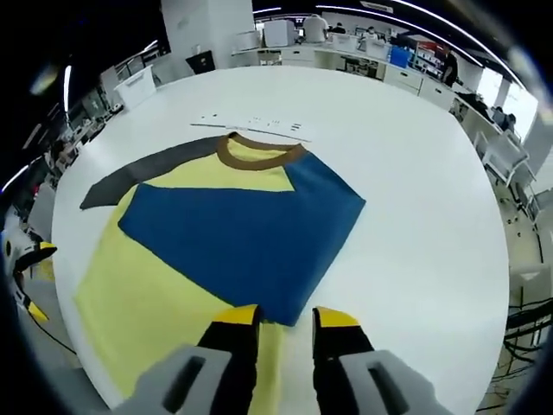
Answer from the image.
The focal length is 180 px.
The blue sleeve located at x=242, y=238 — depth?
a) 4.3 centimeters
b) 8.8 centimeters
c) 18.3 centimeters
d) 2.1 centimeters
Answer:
c
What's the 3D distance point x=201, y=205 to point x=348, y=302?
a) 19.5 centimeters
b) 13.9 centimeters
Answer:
a
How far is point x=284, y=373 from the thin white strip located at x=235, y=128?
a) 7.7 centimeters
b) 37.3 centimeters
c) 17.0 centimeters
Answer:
b
